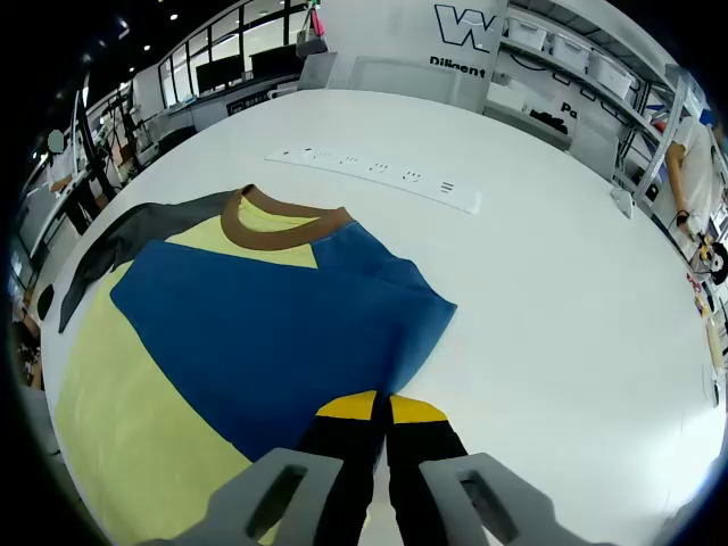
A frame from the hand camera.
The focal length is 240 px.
what is distance between point <530, 437> and point <207, 348>
Give it in mm. Leave out the unit. Answer: 215
Tell me if point <477, 436> is nearer to the camera than 73 millimetres. Answer: No.
Which is the closer of the two, point <176, 324> or point <299, 125>? Answer: point <176, 324>
Tell me the distance from the viewpoint to point <365, 112>. Give it in mm. Leave out the unit. Answer: 443
Depth of point <228, 205> from the viewer in mm? Leave out the unit. Answer: 212
What depth does the camera see point <530, 437> at in mm? Leave out the unit. Answer: 105
Please tell me the depth of point <207, 348> as seen from the camera. Give it in mm. Leave out the unit. Answer: 124
Measure point <477, 436> to point <299, 125>, straight line. Give it in mm. Leave out the unit. Answer: 526
